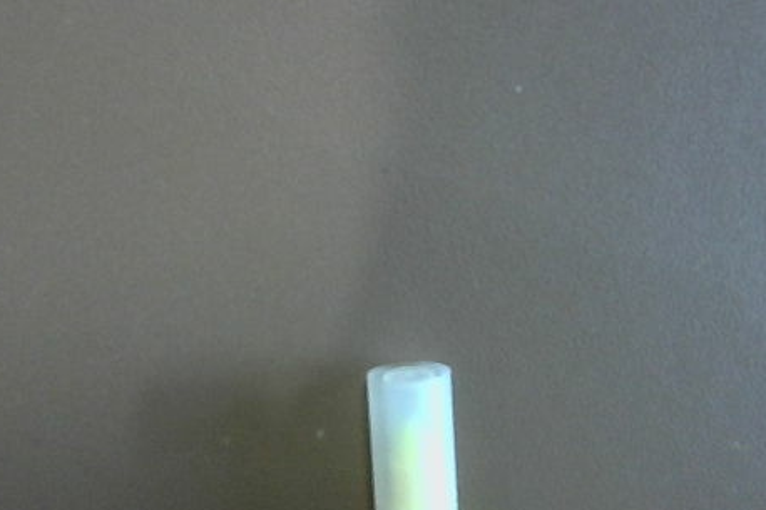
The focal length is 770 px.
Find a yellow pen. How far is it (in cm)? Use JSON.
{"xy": [415, 487], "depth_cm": 14.3}
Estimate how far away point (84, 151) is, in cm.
14.4
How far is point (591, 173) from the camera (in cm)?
15.0
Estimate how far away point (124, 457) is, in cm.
14.8
